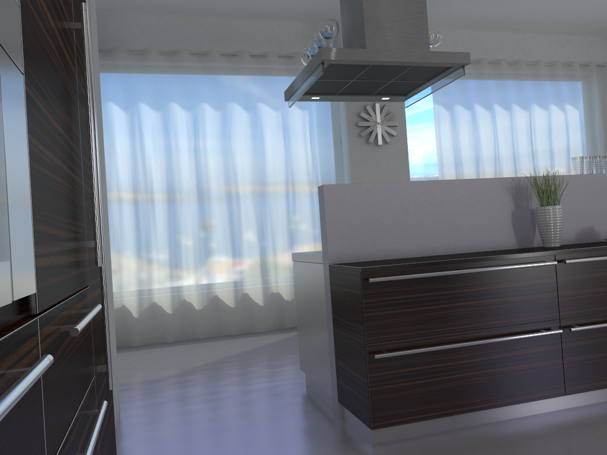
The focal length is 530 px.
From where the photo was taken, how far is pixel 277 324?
19.3ft

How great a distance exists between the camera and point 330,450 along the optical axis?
248 centimetres

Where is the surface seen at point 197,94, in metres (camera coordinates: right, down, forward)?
(-1.15, -1.44, 5.70)

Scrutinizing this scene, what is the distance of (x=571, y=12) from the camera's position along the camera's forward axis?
6.33 metres

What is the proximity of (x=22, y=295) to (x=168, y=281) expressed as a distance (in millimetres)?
4719

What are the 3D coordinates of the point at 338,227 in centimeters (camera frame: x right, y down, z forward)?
(20, 0, 295)

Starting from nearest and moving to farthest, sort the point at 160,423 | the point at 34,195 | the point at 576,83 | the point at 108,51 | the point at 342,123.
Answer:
the point at 34,195, the point at 160,423, the point at 108,51, the point at 342,123, the point at 576,83

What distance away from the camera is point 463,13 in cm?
616

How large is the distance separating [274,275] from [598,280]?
11.8 ft

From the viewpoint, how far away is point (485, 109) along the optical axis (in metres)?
6.64

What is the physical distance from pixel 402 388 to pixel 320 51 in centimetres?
191

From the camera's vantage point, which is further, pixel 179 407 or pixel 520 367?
pixel 179 407

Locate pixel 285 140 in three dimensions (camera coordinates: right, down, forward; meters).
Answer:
(-0.20, -0.98, 5.90)

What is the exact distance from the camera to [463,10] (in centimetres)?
608

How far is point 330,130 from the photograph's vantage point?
6.05 meters

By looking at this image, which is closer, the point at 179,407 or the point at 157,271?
the point at 179,407

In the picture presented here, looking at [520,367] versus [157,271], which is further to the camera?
[157,271]

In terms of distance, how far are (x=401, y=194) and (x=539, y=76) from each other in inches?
193

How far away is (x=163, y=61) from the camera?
5625 millimetres

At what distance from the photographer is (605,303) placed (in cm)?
285

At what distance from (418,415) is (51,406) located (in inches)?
74.2

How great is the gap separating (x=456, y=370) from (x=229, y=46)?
4.56 m

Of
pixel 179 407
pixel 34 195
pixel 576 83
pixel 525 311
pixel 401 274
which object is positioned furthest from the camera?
pixel 576 83
